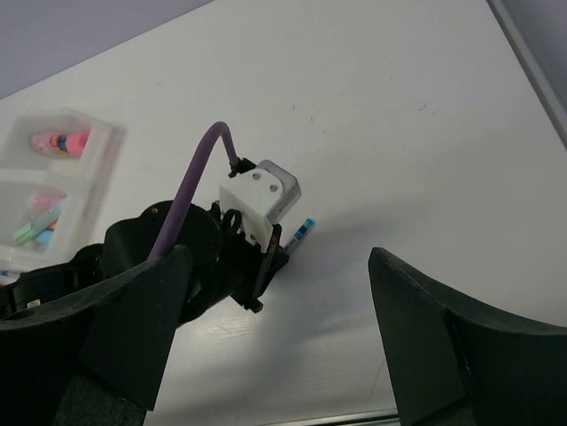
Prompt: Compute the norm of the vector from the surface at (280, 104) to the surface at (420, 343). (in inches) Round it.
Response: 19

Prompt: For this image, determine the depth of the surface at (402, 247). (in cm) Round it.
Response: 40

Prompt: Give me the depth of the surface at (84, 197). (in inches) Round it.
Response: 22

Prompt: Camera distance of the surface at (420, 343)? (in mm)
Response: 90

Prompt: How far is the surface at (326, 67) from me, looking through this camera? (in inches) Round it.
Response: 20

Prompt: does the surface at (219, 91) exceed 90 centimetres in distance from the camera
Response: no

